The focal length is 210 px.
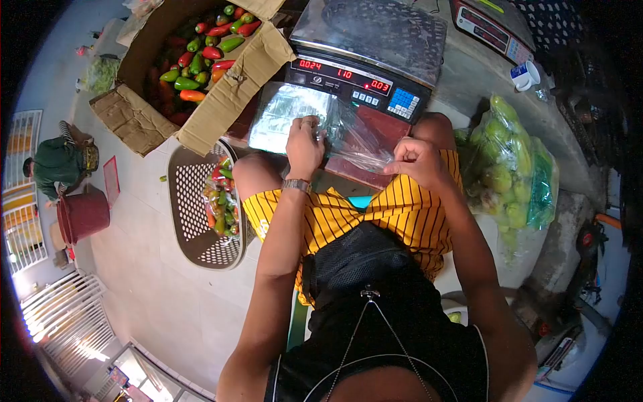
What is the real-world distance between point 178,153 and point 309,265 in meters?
0.594

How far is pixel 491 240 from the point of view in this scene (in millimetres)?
875

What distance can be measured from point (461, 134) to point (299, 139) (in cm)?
65.9

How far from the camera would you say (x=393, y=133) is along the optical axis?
0.476 metres

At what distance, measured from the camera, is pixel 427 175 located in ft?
1.060

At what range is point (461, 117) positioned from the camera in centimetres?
80.6

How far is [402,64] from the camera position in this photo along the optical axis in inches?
13.35

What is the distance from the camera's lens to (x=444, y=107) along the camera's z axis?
0.802 meters

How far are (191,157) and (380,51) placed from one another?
0.733 m

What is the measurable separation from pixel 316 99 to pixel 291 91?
0.228 ft

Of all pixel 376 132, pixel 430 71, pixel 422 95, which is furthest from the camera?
pixel 376 132

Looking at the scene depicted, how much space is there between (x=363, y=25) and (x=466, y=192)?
56.0 centimetres

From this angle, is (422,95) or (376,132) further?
(376,132)

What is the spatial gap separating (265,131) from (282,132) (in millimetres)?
47

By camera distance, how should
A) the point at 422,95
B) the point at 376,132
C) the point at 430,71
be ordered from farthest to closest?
the point at 376,132 > the point at 422,95 > the point at 430,71

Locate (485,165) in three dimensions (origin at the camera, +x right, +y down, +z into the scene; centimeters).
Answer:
(51.7, -10.8, 48.7)

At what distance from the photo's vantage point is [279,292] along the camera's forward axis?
33.0cm

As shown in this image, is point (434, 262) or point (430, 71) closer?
point (430, 71)

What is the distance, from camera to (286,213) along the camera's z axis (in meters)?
0.403

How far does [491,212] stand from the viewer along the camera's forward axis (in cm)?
51.0

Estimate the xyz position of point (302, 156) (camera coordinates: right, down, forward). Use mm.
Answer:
(-39, -94, 439)

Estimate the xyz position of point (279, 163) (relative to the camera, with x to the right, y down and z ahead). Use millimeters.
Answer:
(-109, -99, 546)
